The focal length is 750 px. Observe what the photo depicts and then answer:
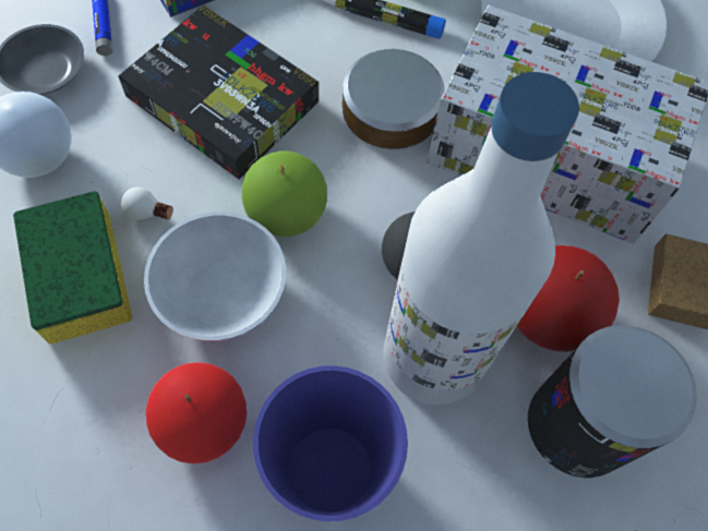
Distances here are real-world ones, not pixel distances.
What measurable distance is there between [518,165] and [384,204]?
31.5 cm

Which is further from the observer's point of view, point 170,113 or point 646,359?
point 170,113

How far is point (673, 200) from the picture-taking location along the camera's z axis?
621 millimetres

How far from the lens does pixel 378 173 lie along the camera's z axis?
0.622 meters

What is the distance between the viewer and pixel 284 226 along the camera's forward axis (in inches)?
21.86

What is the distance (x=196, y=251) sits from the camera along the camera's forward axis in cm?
57.1

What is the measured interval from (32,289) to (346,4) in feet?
1.224

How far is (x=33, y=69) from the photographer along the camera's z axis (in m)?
0.651

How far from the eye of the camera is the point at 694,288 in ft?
1.844

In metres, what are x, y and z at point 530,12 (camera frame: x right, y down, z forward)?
(0.164, -0.236, 0.698)

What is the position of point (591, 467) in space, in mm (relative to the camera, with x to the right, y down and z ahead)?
(153, 130, 486)

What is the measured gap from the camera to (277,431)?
1.541 feet

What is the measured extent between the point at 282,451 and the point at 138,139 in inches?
11.84

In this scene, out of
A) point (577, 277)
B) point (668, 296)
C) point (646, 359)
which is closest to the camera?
point (646, 359)

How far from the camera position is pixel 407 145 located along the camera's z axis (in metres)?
0.626

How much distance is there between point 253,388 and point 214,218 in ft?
0.426

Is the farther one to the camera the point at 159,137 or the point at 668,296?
the point at 159,137
